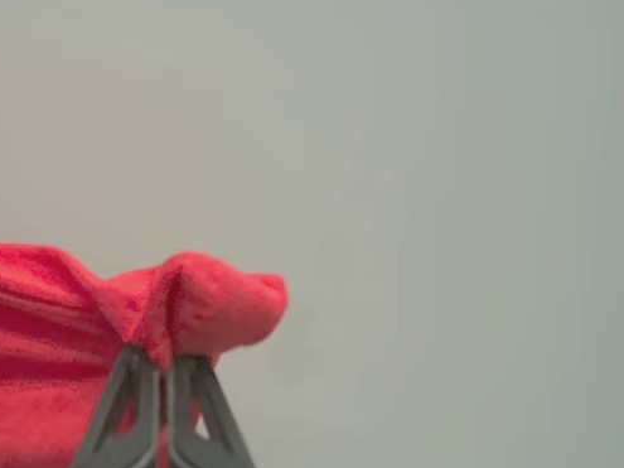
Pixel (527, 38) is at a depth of 27.7 centimeters.
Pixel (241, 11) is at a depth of 25.1 centimeters.
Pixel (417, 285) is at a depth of 30.2 centimeters.
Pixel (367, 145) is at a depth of 27.7 centimeters.
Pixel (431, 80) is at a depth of 27.4 centimeters.
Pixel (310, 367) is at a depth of 30.7 centimeters.
